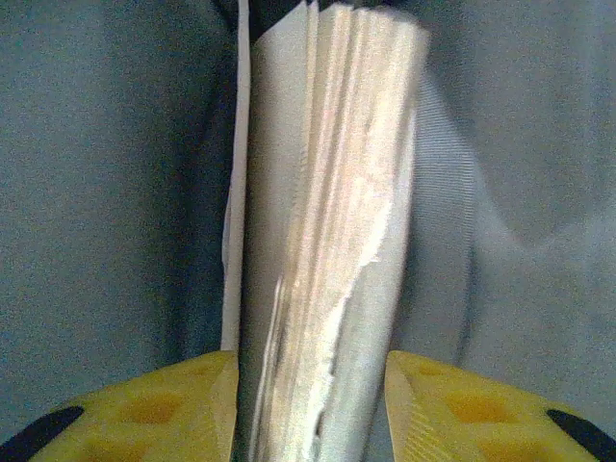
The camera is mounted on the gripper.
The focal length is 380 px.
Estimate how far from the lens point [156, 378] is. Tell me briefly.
About 0.074 meters.

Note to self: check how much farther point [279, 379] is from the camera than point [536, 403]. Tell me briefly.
Close to 0.025 meters.

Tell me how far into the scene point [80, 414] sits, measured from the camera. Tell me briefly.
That's 0.062 meters.

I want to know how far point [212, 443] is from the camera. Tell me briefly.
Somewhere near 0.069 meters.

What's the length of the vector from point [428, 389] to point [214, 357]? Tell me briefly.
Somewhere around 0.046 meters.

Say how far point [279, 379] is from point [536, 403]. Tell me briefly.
It comes to 0.054 meters.

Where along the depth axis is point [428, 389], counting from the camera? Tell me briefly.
Its depth is about 0.071 meters.

